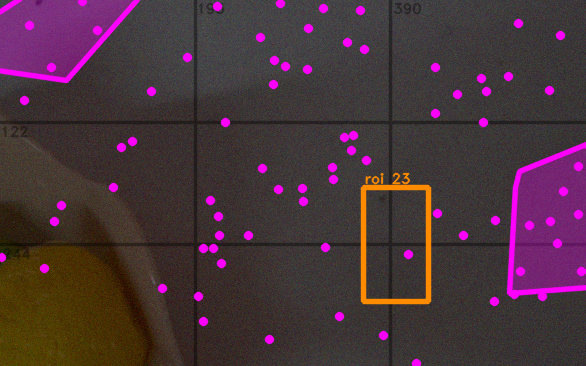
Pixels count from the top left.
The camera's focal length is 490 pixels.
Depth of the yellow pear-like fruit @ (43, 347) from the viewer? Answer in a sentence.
Looking through the camera, the yellow pear-like fruit @ (43, 347) is about 11.8 cm away.
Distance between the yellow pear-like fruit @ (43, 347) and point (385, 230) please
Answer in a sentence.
A string stretched from the yellow pear-like fruit @ (43, 347) to point (385, 230) would measure 11.9 cm.
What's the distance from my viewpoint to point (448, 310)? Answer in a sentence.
In camera coordinates, point (448, 310) has a depth of 16.9 cm.
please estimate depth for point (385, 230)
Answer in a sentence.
The camera is separated from point (385, 230) by 18.2 cm.
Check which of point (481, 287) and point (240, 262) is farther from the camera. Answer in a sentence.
Of the two, point (481, 287) and point (240, 262), the farther is point (240, 262).
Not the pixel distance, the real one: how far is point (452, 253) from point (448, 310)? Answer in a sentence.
As the crow flies, point (452, 253) to point (448, 310) is 1.8 cm.
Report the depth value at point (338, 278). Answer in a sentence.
From the lens, point (338, 278) is about 18.1 cm away.
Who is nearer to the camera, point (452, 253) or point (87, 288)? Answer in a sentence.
For point (452, 253) versus point (87, 288), closer to the camera is point (87, 288).
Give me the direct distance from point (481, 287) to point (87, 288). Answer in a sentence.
The distance from point (481, 287) to point (87, 288) is 12.6 cm.
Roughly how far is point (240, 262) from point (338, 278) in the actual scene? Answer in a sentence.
Point (338, 278) lies at a distance from point (240, 262) of about 4.0 cm.
